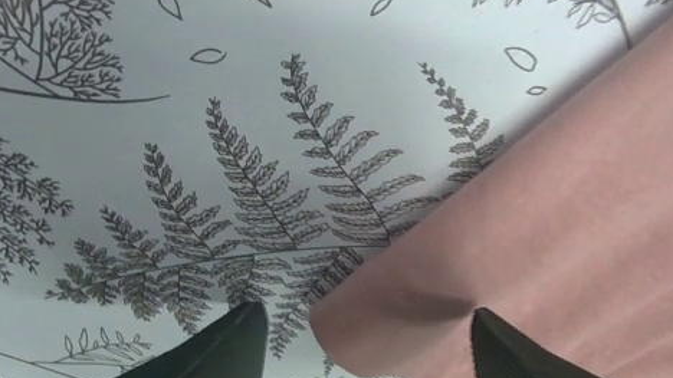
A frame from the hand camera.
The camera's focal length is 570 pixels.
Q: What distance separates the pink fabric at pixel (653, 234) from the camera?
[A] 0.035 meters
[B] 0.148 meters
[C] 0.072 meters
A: [B]
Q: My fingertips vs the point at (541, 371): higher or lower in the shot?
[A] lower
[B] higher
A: [B]
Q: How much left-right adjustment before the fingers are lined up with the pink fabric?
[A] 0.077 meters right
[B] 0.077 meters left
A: [A]
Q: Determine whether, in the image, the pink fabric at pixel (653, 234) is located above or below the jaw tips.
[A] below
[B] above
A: [B]
